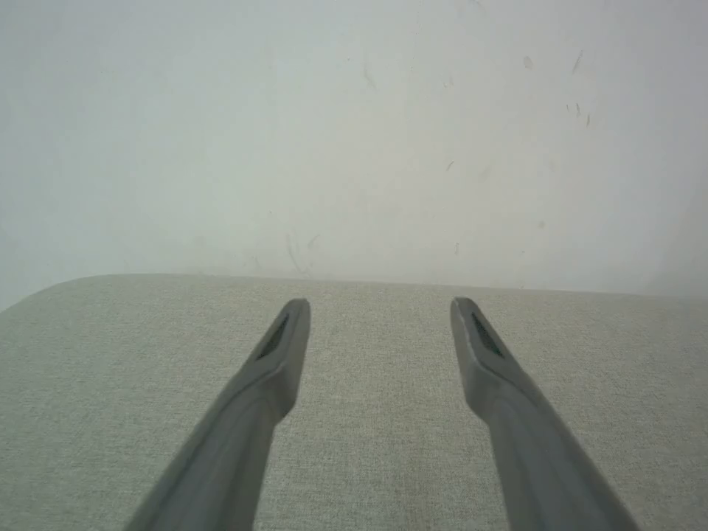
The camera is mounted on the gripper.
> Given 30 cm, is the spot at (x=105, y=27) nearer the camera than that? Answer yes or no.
No.
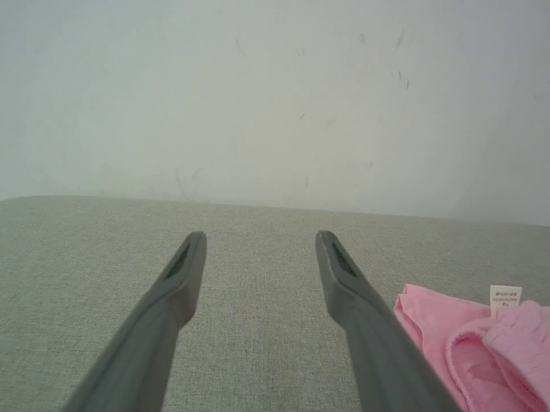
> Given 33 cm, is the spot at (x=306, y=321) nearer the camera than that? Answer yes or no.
Yes.
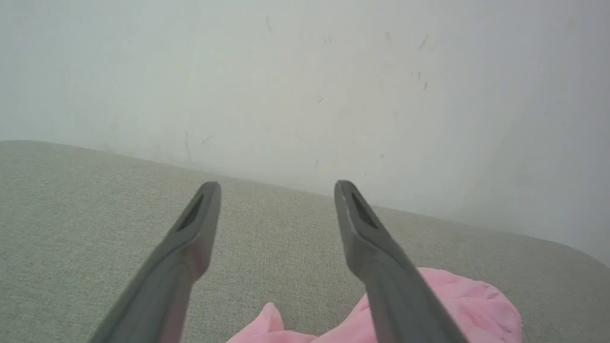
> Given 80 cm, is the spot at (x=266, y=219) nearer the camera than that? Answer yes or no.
Yes.
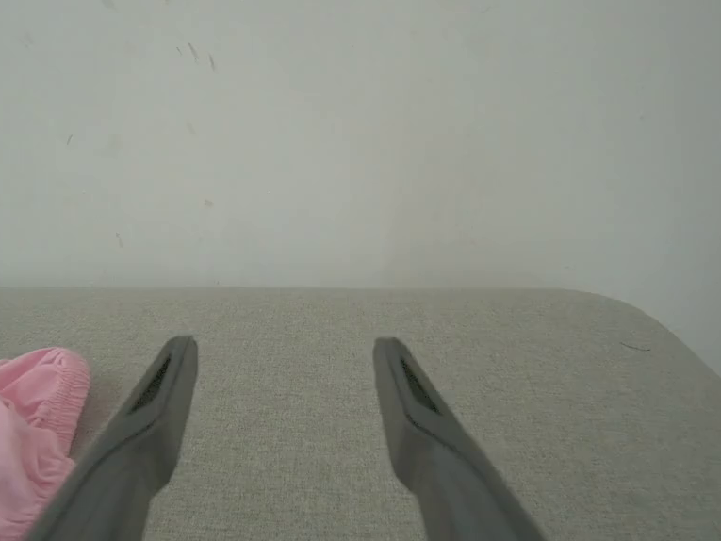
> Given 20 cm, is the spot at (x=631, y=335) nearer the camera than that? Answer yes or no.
No.
